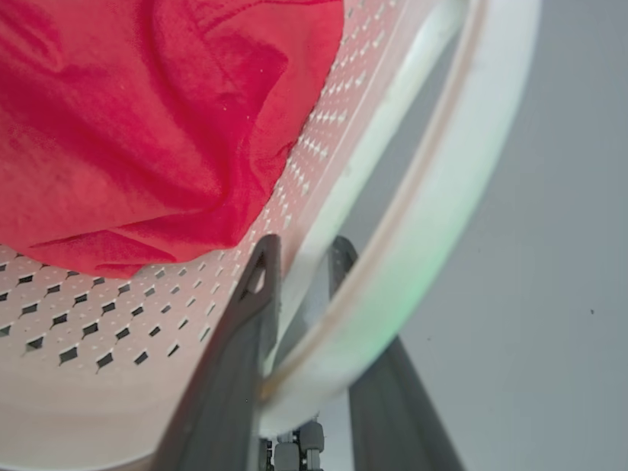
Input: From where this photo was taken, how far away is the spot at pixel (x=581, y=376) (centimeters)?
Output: Looks like 42.9 centimeters.
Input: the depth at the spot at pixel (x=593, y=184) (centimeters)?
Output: Estimated at 39.9 centimeters.
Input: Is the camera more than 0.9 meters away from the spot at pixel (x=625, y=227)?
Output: nope
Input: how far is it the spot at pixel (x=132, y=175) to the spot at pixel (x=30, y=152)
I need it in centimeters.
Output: 4.2 centimeters or so.
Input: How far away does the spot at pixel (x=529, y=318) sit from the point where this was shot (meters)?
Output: Roughly 0.415 meters from the viewpoint.
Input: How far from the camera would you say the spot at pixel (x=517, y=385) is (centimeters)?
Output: Estimated at 42.6 centimeters.
